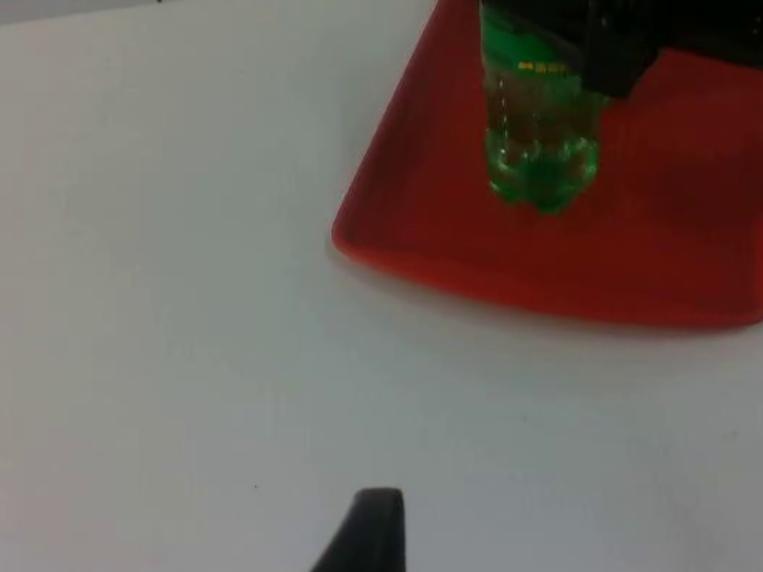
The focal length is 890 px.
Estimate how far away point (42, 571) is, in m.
0.41
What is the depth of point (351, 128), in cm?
61.1
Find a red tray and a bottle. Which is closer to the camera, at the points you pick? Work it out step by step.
Red tray: at (669, 244), depth ≈ 52.6 cm
Bottle: at (543, 118), depth ≈ 44.6 cm
Compare the depths: 44.6 < 52.6
Answer: bottle
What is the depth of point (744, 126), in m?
0.59
